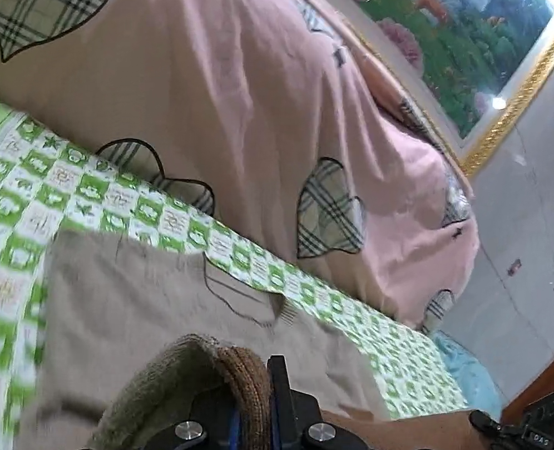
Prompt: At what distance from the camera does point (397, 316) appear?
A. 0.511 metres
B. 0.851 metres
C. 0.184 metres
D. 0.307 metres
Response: B

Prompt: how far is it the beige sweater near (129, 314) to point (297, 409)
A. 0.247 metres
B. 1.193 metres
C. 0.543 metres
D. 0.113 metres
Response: A

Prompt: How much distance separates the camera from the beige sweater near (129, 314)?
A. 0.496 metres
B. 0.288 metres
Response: B

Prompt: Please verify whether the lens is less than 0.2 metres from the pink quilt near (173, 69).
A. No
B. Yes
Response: A

